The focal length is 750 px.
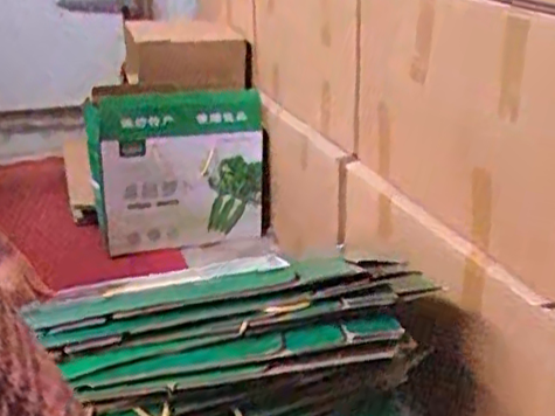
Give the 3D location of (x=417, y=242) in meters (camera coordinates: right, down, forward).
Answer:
(0.219, 0.054, 1.157)

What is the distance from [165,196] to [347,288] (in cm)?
89.5

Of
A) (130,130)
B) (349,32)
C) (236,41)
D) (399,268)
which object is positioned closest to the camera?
(399,268)

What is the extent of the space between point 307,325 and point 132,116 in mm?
905

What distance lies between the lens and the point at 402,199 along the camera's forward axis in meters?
1.158

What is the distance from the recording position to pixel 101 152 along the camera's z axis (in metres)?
1.648

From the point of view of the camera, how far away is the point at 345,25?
131.5 centimetres

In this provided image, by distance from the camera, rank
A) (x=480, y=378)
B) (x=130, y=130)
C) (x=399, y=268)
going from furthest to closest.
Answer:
(x=130, y=130) > (x=480, y=378) > (x=399, y=268)

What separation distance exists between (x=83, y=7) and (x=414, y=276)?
69.89 inches

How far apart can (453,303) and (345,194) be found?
1.478 ft

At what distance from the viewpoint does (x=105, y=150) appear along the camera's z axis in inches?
64.44

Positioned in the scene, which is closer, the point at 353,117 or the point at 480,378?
the point at 480,378

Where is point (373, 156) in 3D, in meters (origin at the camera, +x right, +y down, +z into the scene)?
(0.176, -0.096, 1.364)

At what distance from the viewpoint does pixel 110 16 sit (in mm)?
2287

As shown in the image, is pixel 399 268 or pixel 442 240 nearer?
pixel 399 268

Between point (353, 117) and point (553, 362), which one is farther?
point (353, 117)

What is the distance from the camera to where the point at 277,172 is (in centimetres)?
172.3

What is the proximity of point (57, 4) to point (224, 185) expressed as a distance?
1040 mm

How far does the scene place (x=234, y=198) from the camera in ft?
5.745

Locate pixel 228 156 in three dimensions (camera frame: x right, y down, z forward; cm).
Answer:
(-11.4, -12.1, 173.1)

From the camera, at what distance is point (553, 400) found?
3.064ft

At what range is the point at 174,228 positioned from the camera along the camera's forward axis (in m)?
1.719

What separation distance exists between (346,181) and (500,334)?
477 mm
